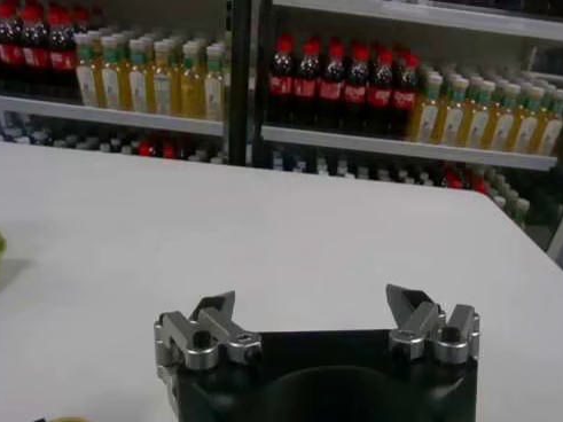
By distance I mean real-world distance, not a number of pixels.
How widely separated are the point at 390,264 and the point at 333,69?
778mm

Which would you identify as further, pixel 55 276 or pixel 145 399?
pixel 55 276

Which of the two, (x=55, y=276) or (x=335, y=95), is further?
(x=335, y=95)

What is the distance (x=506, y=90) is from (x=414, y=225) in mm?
785

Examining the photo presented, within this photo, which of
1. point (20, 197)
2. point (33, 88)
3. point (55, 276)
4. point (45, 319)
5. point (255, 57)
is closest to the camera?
point (45, 319)

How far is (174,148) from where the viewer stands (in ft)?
4.12

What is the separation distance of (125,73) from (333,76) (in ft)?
1.96

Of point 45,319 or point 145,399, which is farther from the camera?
point 45,319

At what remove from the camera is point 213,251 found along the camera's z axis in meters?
0.44

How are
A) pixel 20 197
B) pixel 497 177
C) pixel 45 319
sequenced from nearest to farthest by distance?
1. pixel 45 319
2. pixel 20 197
3. pixel 497 177

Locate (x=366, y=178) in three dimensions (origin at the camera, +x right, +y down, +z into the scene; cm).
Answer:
(28.6, -10.9, 126.1)

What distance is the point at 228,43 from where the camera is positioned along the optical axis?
952 mm

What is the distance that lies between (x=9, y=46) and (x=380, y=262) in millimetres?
1210

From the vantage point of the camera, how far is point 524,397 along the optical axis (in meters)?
0.30

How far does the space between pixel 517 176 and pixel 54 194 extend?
4.679 feet

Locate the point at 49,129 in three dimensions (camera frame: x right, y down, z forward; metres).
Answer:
(-0.801, -0.283, 1.355)

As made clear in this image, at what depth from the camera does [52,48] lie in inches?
43.28

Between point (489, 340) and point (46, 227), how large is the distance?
49.7 centimetres

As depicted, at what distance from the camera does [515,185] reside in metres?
1.32

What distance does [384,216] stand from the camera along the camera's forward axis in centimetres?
54.8

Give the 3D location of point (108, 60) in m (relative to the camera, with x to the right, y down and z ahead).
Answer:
(-0.490, -0.428, 1.106)

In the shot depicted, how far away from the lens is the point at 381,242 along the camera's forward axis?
486 mm

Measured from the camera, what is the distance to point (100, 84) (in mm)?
1133
